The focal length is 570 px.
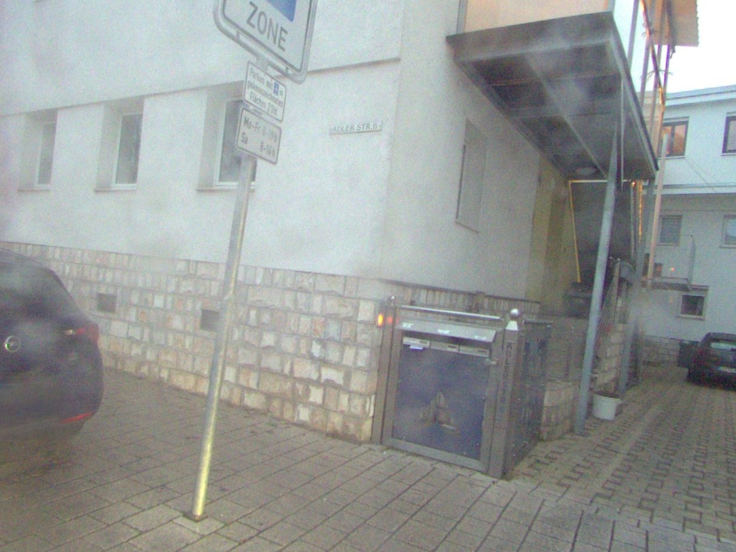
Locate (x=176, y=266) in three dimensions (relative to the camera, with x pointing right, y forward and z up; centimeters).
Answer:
(-228, 659, 11)

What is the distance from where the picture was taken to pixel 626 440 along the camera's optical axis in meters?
7.38

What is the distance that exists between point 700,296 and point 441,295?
19853 millimetres

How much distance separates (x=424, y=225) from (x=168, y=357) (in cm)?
329

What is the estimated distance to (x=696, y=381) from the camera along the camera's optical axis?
55.6 ft

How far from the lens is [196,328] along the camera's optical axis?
6.38m

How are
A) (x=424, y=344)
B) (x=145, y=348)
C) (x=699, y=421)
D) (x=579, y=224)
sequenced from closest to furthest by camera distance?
1. (x=424, y=344)
2. (x=145, y=348)
3. (x=699, y=421)
4. (x=579, y=224)

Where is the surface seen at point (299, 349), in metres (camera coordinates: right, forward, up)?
(-0.69, 5.64, -0.71)

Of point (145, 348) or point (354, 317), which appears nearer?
point (354, 317)

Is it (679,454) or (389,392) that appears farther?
(679,454)

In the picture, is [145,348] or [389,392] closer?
[389,392]

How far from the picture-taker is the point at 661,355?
23.1 metres

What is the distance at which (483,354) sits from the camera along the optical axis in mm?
5028

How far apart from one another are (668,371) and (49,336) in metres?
20.3

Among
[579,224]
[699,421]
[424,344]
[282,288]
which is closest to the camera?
[424,344]

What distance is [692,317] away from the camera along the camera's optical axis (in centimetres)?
2285

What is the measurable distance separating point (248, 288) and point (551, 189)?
654 centimetres

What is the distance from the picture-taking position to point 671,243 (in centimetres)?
2351

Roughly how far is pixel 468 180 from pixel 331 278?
2.96 m

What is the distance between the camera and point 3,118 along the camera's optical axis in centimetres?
868

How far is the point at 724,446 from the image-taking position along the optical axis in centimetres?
802

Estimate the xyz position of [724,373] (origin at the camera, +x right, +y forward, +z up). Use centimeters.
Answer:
(935, 1631, -252)

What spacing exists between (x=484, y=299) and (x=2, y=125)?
785cm
